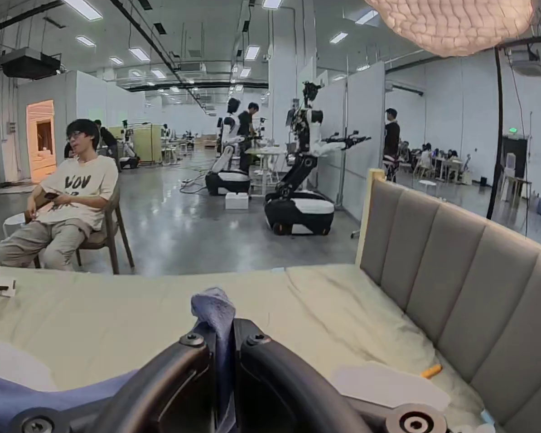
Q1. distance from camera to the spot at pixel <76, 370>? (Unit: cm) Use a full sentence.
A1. Measured from the camera, the spot at pixel <76, 370> is 41.0 centimeters away.

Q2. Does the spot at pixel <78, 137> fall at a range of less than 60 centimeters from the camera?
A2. no

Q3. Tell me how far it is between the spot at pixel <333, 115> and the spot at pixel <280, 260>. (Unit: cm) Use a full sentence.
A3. As the crow flies, the spot at pixel <333, 115> to the spot at pixel <280, 260> is 237.2 centimeters.

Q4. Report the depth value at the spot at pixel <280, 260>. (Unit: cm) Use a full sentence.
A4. From the lens, the spot at pixel <280, 260> is about 208.5 centimeters away.

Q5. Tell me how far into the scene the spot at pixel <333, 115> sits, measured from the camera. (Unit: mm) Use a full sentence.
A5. In camera coordinates, the spot at pixel <333, 115> has a depth of 3435 millimeters.

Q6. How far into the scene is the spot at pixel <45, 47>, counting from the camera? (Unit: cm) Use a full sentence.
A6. The spot at pixel <45, 47> has a depth from the camera of 396.7 centimeters.

